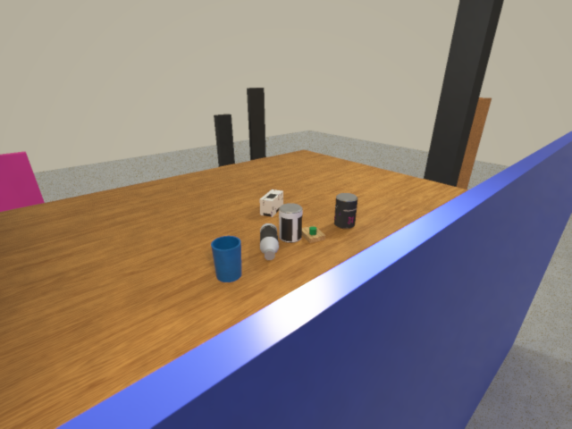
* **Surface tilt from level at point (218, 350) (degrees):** 0°
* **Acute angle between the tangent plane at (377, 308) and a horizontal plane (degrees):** 90°
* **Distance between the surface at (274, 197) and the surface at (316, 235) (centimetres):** 25.9 cm
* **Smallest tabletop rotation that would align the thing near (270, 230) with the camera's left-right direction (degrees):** 86°
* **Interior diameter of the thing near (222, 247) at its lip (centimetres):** 6.6 cm
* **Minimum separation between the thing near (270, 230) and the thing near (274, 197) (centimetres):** 15.8 cm
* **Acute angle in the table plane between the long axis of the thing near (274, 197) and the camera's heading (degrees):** 21°
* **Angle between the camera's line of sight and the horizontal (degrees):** 25°
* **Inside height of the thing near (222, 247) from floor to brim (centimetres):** 9.1 cm
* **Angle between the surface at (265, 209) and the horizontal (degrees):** 90°
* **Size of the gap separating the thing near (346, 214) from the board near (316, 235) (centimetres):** 8.0 cm
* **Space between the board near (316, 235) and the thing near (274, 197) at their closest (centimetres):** 15.7 cm
